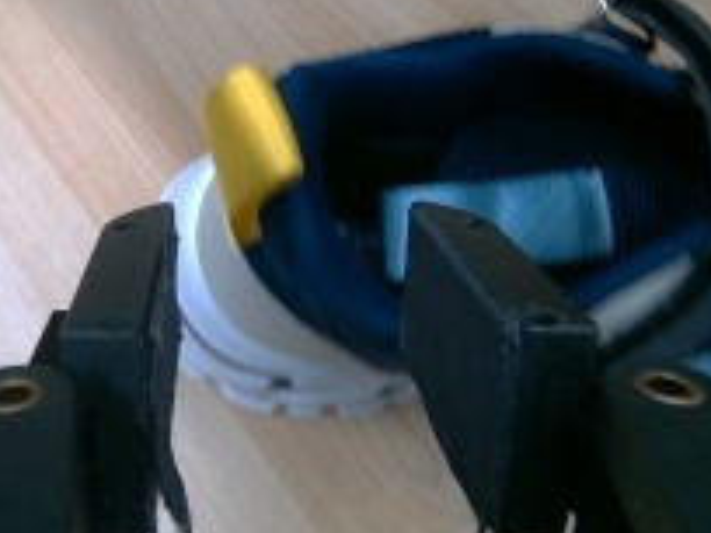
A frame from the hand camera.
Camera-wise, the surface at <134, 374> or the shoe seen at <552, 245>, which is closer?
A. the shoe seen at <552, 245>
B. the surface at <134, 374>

B

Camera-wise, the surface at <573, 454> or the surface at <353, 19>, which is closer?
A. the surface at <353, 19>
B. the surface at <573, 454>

B

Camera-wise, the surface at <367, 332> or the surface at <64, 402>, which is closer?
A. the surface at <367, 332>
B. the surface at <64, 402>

B

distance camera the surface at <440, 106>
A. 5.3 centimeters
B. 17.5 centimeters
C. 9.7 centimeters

B

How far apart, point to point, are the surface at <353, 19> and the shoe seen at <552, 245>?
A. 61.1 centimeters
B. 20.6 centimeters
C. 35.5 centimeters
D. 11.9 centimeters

D

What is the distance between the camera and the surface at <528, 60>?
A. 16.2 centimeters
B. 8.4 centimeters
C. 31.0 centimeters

A

